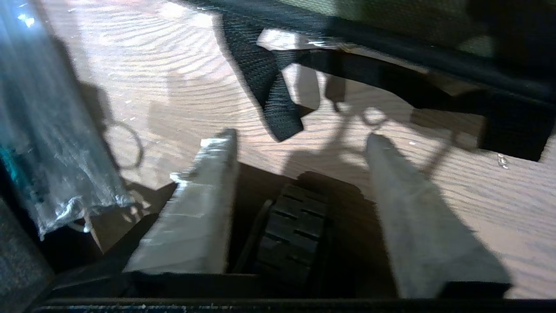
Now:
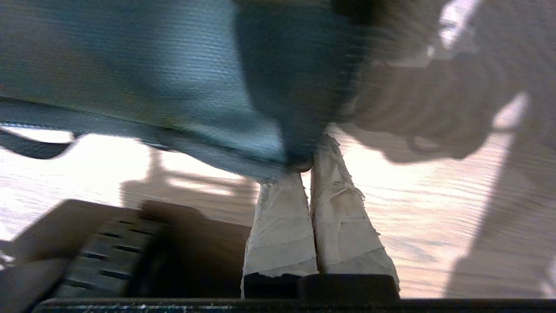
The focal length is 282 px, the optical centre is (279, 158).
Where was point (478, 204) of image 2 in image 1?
out of view
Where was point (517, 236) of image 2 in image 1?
out of view
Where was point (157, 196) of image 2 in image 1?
[322, 169]
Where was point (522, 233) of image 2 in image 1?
out of view
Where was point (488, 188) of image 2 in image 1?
out of view
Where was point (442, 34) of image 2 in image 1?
out of view
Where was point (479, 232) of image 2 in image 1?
out of view
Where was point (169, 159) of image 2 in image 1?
[355, 134]
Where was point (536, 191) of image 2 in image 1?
out of view
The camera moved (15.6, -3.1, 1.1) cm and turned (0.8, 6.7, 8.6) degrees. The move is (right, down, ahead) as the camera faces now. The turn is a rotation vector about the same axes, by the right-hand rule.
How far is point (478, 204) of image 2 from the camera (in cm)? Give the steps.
In image 1: out of view, so can't triangulate
Depth by eye ≈ 29.6 cm
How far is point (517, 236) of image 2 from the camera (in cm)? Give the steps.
In image 1: out of view, so can't triangulate
Depth by eye ≈ 31.7 cm
